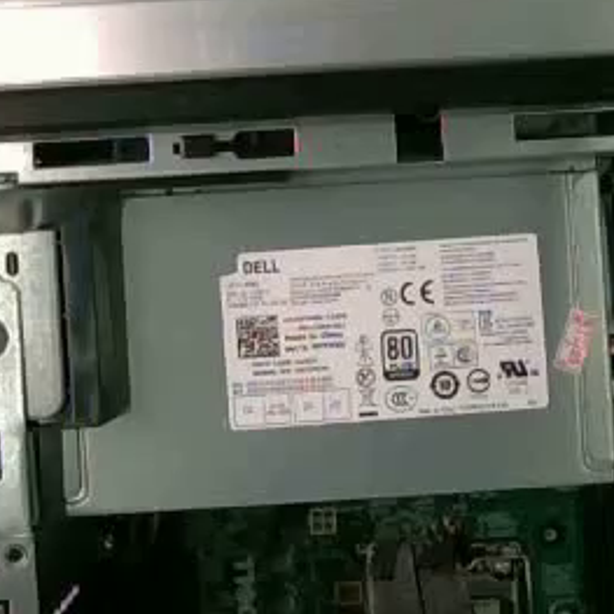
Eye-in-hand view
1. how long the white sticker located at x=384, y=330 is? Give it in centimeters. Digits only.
7.7
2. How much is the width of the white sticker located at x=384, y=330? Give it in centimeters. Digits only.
4.2
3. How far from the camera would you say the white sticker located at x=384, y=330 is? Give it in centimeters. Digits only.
22.4
